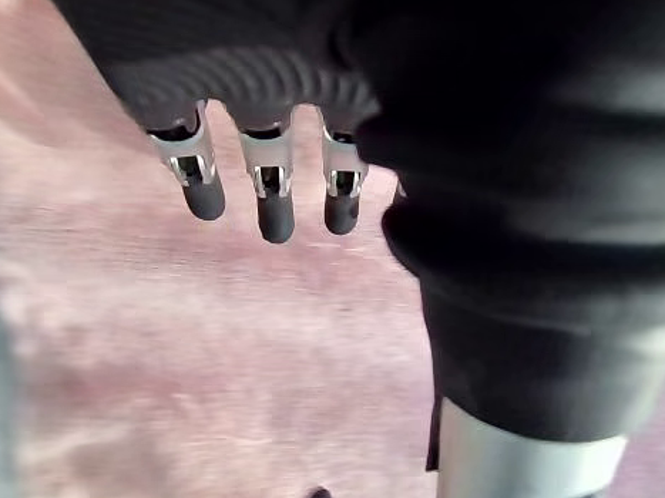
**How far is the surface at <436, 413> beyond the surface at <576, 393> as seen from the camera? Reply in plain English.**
Taking the surface at <576, 393> as the reference, the surface at <436, 413> is farther away by 2.0 cm.

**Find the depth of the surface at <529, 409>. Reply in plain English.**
The surface at <529, 409> is at a depth of 6.6 cm.

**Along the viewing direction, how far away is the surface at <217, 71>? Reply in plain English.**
The distance between the camera and the surface at <217, 71> comes out to 8.1 cm.

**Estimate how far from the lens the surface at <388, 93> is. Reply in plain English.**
The surface at <388, 93> appears at a camera distance of 6.3 cm.

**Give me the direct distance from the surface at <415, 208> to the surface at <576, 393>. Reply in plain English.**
Between the surface at <415, 208> and the surface at <576, 393>, the distance is 3.6 cm.

